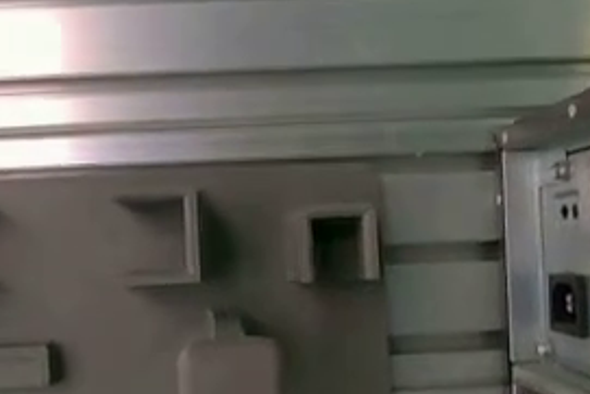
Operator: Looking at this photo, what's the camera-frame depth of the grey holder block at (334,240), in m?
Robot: About 0.359 m.
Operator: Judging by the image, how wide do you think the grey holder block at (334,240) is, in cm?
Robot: I'd estimate 3.5 cm.
